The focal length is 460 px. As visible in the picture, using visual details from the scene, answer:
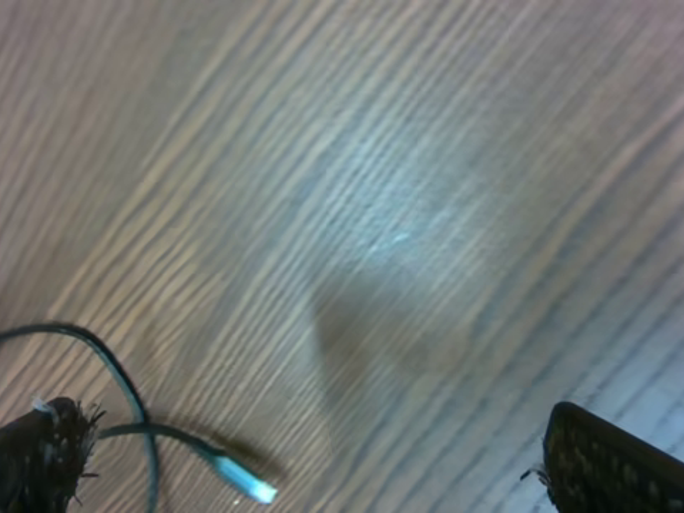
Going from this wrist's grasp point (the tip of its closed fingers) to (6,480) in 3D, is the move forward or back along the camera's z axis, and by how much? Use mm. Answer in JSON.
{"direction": "back", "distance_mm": 28}

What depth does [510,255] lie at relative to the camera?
0.187m

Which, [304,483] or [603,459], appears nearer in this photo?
[603,459]

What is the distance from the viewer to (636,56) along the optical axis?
0.174 meters

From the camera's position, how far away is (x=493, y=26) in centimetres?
18.4

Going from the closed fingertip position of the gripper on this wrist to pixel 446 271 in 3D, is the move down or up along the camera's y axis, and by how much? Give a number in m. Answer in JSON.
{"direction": "up", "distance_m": 0.028}

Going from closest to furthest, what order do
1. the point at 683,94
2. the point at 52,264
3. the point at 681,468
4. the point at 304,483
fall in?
the point at 681,468, the point at 683,94, the point at 304,483, the point at 52,264

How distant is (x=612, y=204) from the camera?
178mm

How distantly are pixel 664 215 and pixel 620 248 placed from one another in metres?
0.019

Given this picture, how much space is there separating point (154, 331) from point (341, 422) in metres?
0.102

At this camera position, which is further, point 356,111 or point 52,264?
point 52,264

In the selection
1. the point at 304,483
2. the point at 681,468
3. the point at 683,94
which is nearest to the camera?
the point at 681,468

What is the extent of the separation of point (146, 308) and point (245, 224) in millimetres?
69

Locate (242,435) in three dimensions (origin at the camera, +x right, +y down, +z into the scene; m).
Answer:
(-0.047, 0.085, 0.217)

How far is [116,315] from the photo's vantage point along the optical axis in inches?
9.11

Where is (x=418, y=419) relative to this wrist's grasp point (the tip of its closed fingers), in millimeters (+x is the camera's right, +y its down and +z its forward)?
(36, 35, 103)

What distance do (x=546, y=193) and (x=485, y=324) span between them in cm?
5.7

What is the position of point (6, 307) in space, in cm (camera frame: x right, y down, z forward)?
(-18.7, 2.8, 24.8)

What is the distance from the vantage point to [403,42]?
0.193m

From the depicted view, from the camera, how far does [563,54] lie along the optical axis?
179 millimetres

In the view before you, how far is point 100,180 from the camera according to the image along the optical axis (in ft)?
0.756

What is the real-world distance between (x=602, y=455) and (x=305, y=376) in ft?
0.474

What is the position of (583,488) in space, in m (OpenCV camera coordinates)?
(0.044, 0.042, 0.085)

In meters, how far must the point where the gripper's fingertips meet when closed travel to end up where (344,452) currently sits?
0.123

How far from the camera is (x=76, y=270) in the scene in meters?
0.236

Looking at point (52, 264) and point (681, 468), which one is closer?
point (681, 468)

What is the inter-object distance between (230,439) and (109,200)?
0.134 metres
